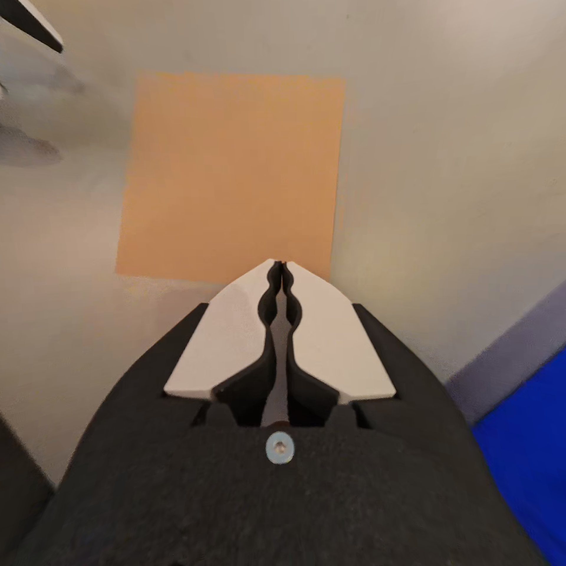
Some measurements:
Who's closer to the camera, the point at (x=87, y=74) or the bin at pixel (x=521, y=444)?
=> the bin at pixel (x=521, y=444)
